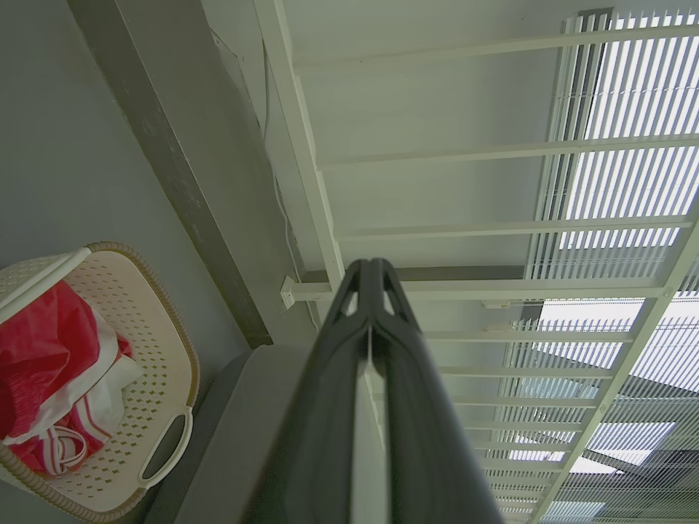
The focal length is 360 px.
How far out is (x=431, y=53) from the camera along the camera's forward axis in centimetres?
57.4

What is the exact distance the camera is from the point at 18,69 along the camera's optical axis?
1.380 feet

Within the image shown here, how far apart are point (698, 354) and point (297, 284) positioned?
146.7 cm

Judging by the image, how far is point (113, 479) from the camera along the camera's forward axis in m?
0.437

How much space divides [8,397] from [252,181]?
62.3 centimetres

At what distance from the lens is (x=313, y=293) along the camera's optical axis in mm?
1032

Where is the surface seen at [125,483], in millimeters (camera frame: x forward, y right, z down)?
(432, -274, 272)

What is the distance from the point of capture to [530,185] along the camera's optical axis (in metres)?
1.016

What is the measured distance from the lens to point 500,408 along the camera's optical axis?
1.398 meters

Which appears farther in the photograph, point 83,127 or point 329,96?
point 329,96

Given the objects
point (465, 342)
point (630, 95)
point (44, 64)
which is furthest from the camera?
point (465, 342)

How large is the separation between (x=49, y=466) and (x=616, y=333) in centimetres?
127.9

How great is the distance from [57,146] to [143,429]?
411mm

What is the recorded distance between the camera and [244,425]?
0.641 meters

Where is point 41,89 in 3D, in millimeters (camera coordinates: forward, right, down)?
(451, -411, -230)

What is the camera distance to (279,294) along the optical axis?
1012 mm

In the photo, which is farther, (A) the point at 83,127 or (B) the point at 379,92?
(B) the point at 379,92

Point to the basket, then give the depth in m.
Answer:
(143, 323), 0.508 m
